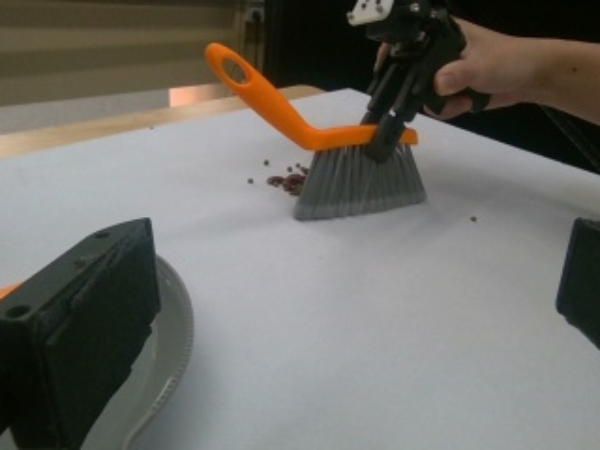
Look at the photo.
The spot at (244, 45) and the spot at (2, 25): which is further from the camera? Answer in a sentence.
Between the spot at (2, 25) and the spot at (244, 45), the one that lies farther from the camera is the spot at (244, 45).
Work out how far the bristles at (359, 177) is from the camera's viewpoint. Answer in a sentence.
The distance from the camera to the bristles at (359, 177) is 365 mm.
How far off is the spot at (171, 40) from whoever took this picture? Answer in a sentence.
Relative to the camera, the spot at (171, 40) sits at a depth of 1629 mm.
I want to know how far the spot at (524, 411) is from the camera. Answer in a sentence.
In camera coordinates, the spot at (524, 411) has a depth of 216 mm.
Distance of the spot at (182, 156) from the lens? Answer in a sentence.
Along the camera's viewing axis, the spot at (182, 156) is 430 mm out.
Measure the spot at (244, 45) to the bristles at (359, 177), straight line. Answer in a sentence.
The segment joining the spot at (244, 45) and the bristles at (359, 177) has a length of 1666 mm.
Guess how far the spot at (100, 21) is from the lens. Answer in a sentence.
Seen from the camera, the spot at (100, 21) lies at a depth of 1432 mm.
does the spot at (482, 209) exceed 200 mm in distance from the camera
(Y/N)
Y.
